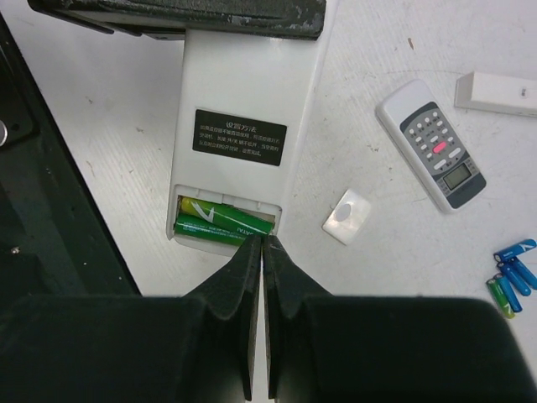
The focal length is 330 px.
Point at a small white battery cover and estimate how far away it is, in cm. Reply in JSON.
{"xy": [349, 216], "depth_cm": 32.3}
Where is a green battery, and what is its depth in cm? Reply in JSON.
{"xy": [226, 217], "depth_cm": 16.4}
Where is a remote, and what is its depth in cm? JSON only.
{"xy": [420, 129], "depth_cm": 31.5}
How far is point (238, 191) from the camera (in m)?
0.163
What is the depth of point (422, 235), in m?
0.335
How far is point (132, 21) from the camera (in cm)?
11.0
